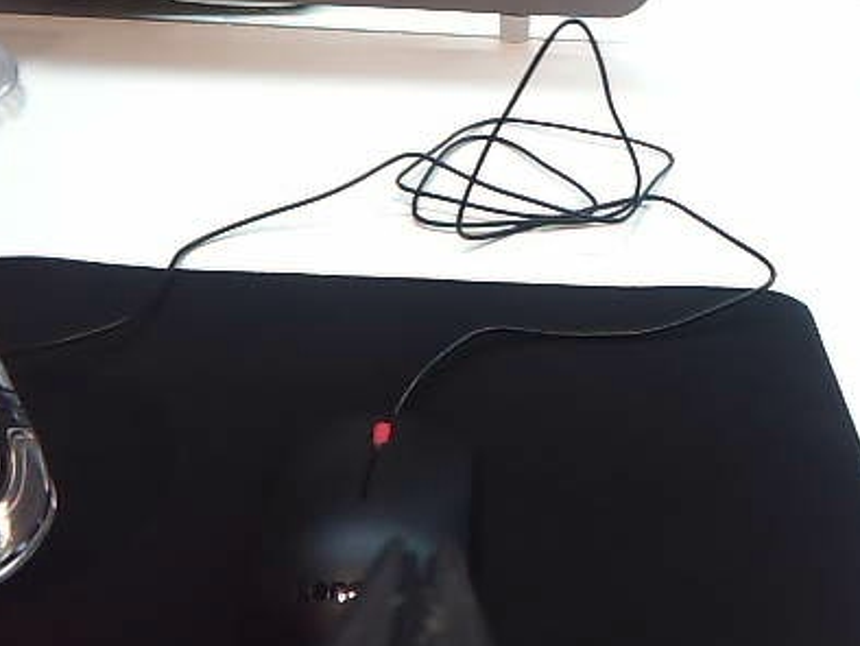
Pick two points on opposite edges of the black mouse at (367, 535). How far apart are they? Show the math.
True size ≈ 5.6 cm
Endpoints: (263, 535), (468, 535)
Size in the image = 468 - 263 = 205 px
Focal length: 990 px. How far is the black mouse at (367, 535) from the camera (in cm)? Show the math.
Distance from the camera = focal length * true size / size in the image = 990 * 5.6 / 205 = 27.0 cm
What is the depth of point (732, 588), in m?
0.287
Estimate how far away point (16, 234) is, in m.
0.465
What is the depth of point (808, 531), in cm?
30.7
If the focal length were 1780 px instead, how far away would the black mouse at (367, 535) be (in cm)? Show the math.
Distance from the camera = focal length * true size / size in the image = 1780 * 5.6 / 205 = 48.6 cm
